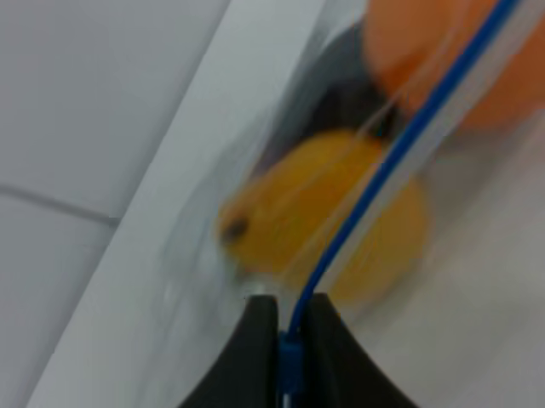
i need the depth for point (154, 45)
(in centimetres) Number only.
50.8
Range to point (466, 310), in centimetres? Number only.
21.5
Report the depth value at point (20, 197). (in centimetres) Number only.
48.8
